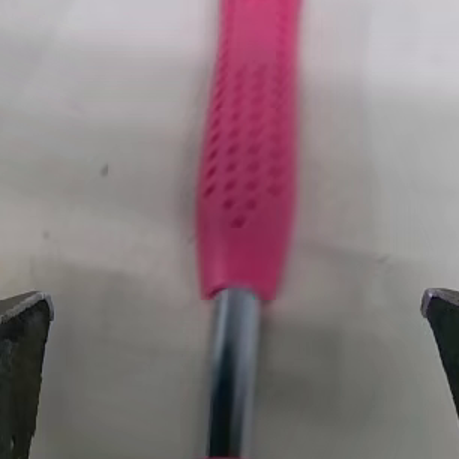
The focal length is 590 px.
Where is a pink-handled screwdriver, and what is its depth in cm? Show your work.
Position in the image: (248, 167)
Edge pixels: (199, 273), (279, 276)
Size in the image = sqrt((279 - 199)^2 + (276 - 273)^2) = 80 px
Actual size ≈ 1.6 cm
Depth = focal length * actual size / size in the image = 590 * 1.6 / 80 = 11.8 cm
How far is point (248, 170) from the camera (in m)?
0.121
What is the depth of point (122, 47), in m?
0.153
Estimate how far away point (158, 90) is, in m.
0.146
